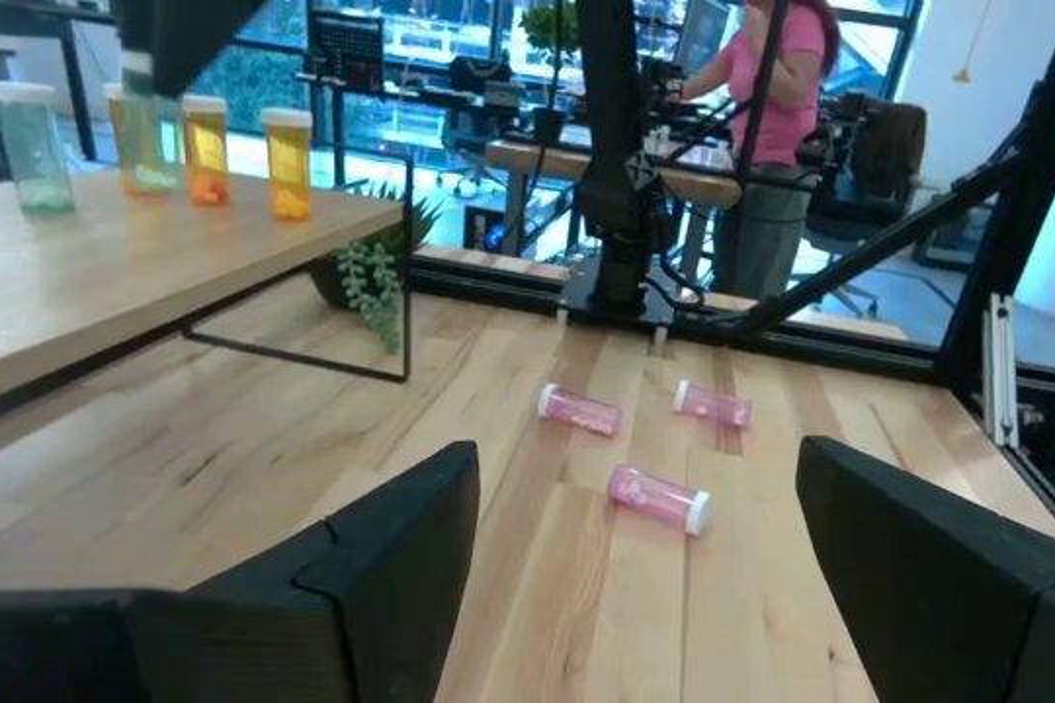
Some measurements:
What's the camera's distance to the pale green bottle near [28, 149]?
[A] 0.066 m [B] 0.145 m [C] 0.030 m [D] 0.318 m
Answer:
D
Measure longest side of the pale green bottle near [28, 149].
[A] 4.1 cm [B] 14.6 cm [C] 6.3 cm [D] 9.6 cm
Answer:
C
